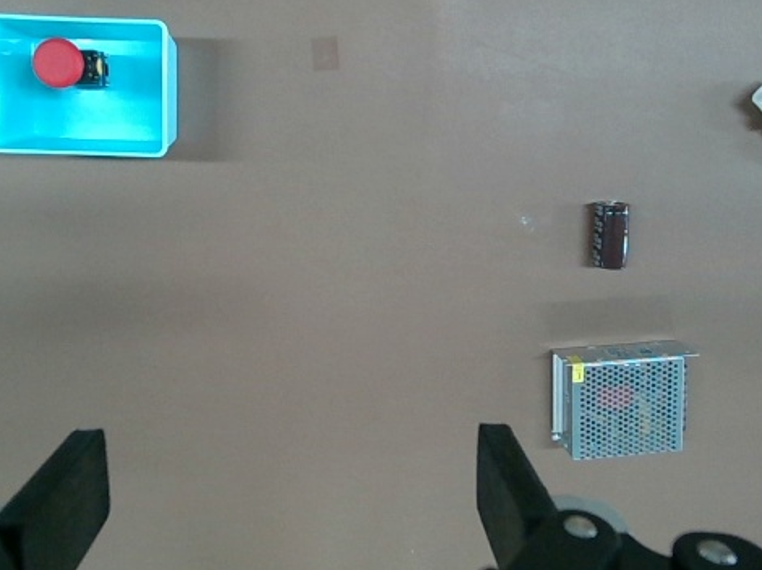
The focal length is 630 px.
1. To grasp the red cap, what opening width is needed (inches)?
1.5 in.
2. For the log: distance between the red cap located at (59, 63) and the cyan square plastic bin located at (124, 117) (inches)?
3.6 in.
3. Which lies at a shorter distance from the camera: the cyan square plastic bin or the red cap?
The red cap.
